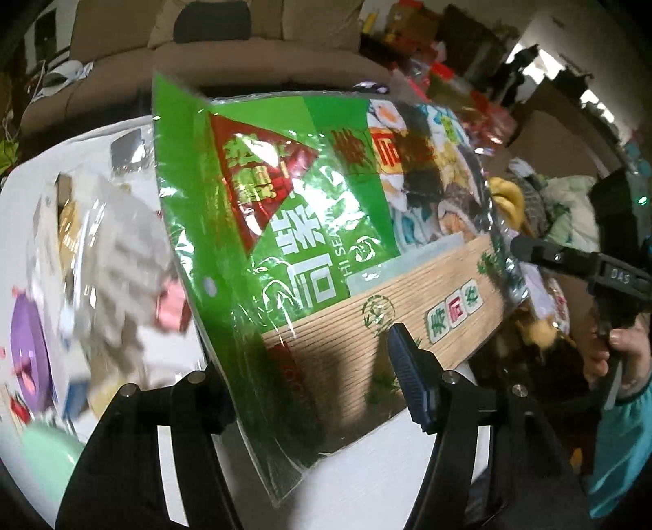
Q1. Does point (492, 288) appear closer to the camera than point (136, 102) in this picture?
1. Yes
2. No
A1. 1

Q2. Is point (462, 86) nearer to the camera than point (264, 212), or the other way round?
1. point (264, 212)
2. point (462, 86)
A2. 1

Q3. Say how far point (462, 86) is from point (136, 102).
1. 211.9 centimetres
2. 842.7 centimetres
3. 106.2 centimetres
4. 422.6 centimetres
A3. 3

